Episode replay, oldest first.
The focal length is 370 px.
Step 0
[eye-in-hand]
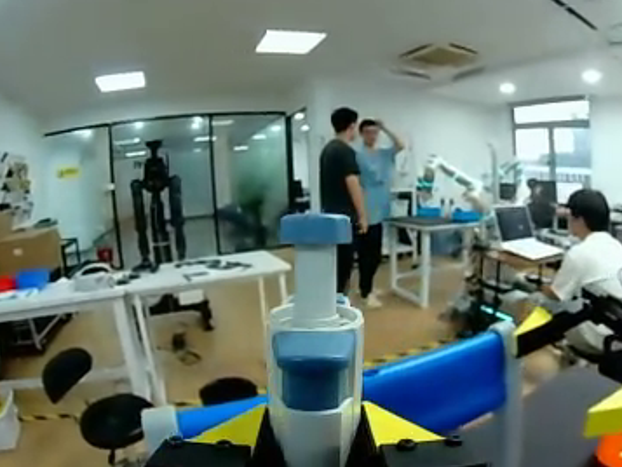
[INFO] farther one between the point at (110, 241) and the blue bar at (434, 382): the point at (110, 241)
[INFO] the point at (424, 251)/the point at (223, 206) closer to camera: the point at (424, 251)
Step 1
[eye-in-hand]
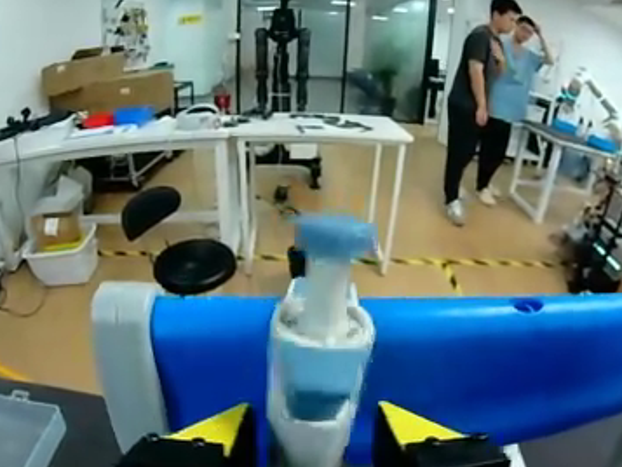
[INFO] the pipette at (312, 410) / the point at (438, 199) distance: 10 feet
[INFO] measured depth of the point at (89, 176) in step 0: 16 feet
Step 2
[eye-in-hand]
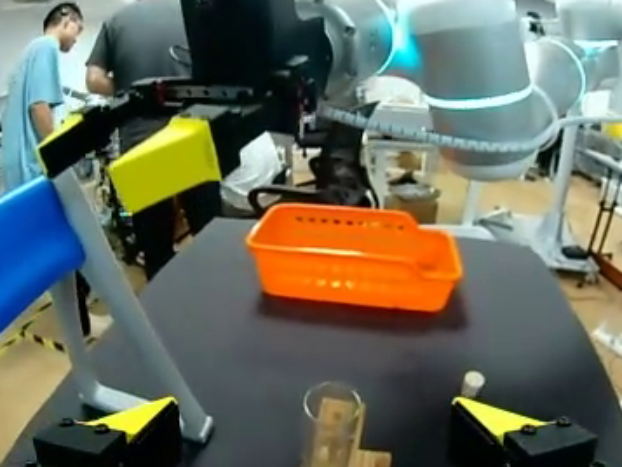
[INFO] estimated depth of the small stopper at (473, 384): 1 foot
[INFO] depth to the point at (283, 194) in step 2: 5 feet
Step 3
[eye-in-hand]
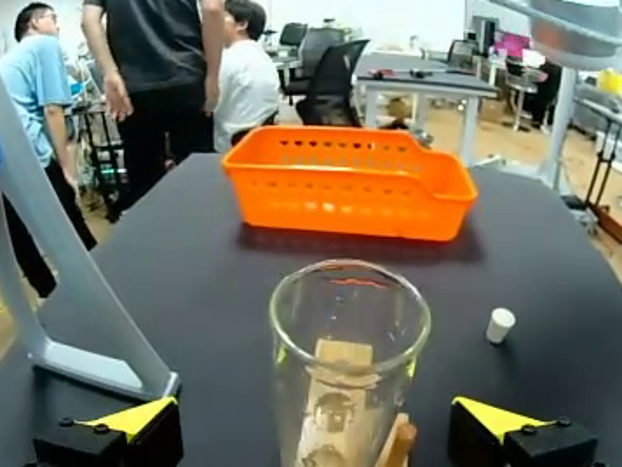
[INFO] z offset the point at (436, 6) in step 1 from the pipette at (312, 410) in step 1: 15 feet
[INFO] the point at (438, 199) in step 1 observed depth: 10 feet
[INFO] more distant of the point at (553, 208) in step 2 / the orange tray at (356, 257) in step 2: the point at (553, 208) in step 2
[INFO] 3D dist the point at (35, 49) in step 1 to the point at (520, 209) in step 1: 14 feet
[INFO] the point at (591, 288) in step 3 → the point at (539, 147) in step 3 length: 12 feet
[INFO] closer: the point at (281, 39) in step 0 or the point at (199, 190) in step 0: the point at (281, 39) in step 0
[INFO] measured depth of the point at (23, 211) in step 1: 7 feet
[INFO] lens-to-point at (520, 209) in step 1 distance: 9 feet
